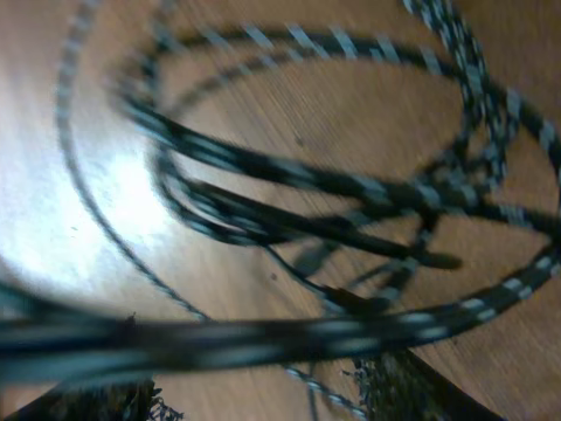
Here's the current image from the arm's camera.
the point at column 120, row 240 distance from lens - 28.4 cm
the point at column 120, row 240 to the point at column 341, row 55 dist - 20.4 cm
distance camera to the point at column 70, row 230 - 31.0 cm
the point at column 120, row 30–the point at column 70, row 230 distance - 18.4 cm
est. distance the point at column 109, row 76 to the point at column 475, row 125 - 29.4 cm
